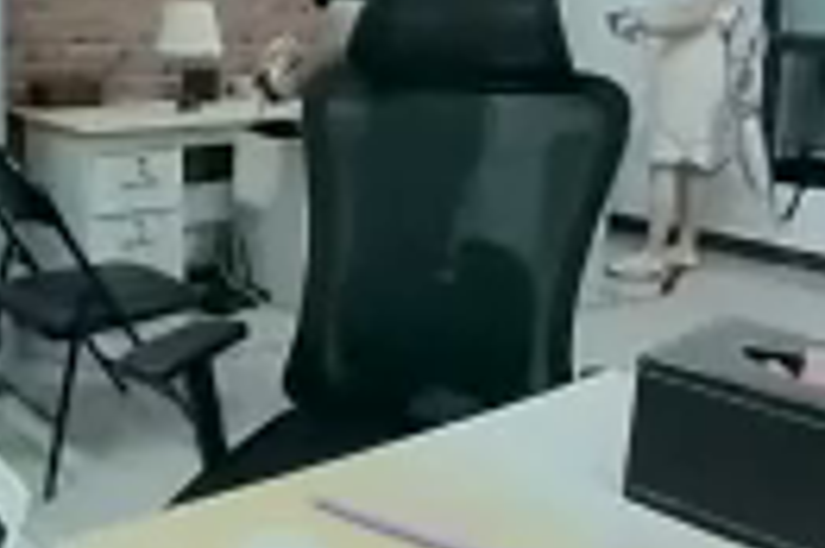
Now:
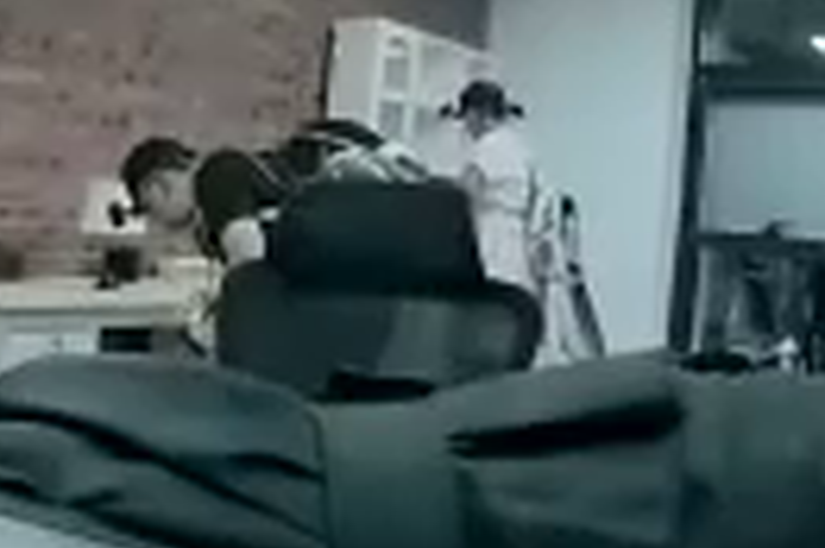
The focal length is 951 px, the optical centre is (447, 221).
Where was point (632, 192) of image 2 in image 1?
out of view
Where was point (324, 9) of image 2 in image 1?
out of view
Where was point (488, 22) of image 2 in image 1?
out of view
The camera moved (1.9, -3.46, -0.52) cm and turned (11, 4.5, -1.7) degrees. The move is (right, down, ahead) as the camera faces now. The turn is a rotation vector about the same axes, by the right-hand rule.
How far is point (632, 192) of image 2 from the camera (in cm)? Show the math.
Match in image 1: out of view, so can't triangulate
Depth ≈ 459.6 cm
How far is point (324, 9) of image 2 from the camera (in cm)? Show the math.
Match in image 1: out of view, so can't triangulate
Depth ≈ 437.2 cm
